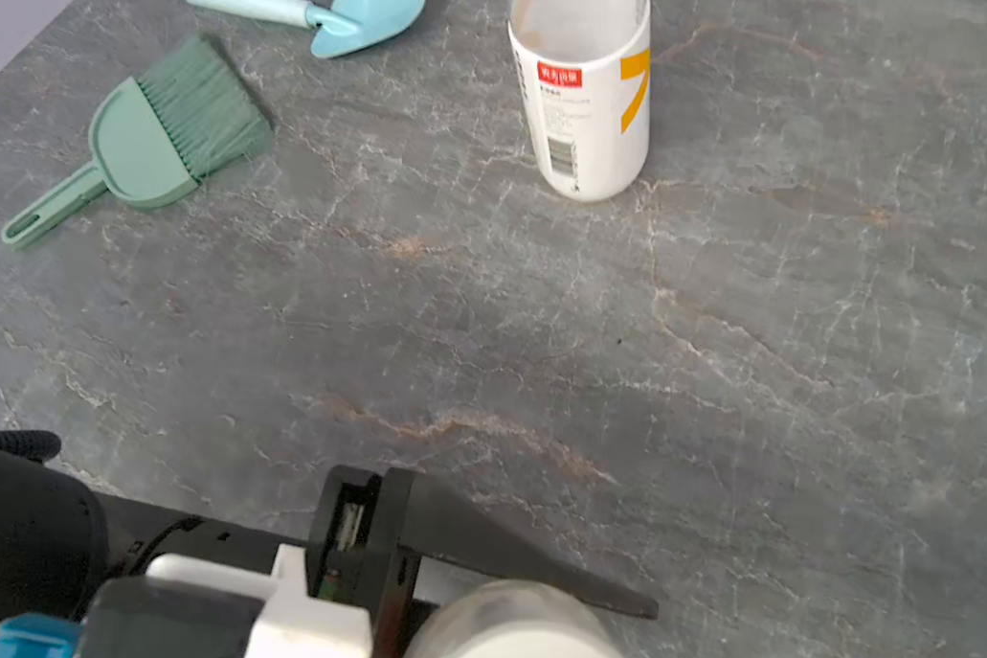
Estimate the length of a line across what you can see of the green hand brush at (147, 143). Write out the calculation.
Actual size ≈ 19.5 cm
Edge pixels: (2, 239), (241, 82)
Size in the image = √((241 − 2)² + (239 − 82)²) = 286 px
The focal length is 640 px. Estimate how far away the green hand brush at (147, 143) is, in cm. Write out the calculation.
Depth = focal length × actual size / size in the image = 640 × 19.5 / 286 = 43.6 cm
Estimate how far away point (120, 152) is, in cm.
45.7
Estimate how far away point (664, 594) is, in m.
0.302
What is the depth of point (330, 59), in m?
0.468
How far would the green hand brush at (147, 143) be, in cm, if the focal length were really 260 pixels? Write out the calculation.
Depth = focal length × actual size / size in the image = 260 × 19.5 / 286 = 17.7 cm
